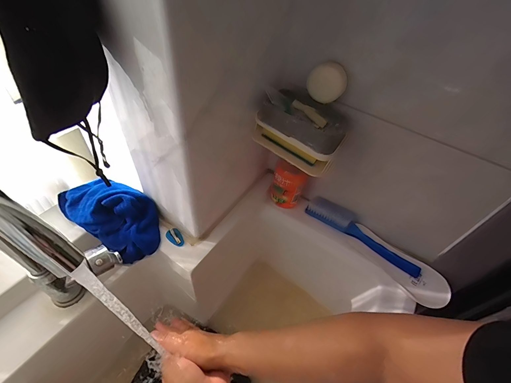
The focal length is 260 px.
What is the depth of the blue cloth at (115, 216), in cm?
45.6
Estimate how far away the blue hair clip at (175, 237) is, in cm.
45.3
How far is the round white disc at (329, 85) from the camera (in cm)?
36.5
